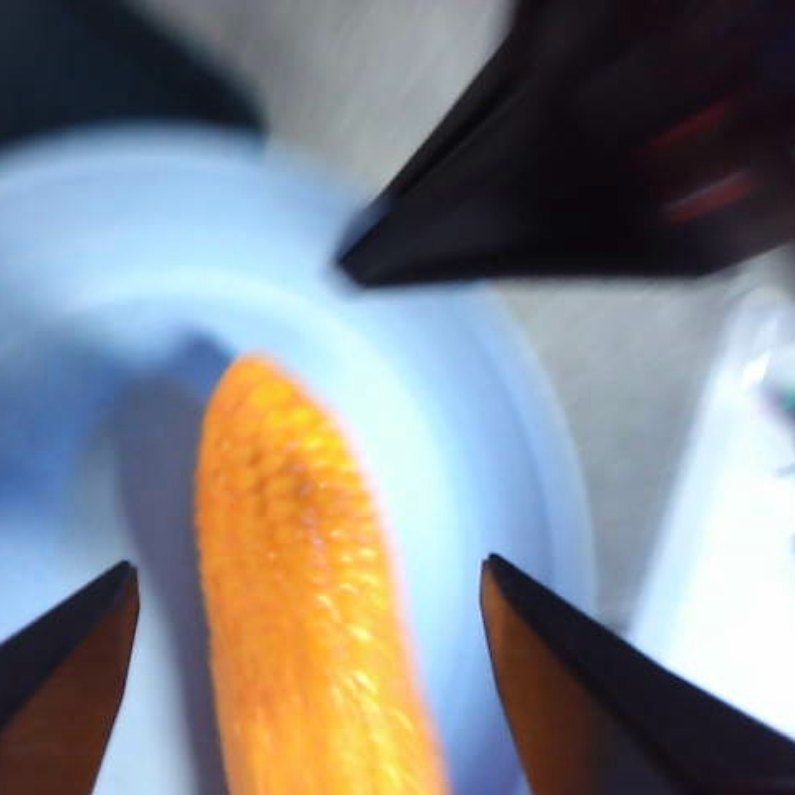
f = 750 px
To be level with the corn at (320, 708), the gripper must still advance 0.9 in.
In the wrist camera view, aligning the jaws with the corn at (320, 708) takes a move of 0.0 in right and 1.9 in down.
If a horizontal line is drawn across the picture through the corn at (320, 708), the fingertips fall above it.
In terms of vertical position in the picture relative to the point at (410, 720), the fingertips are further up.
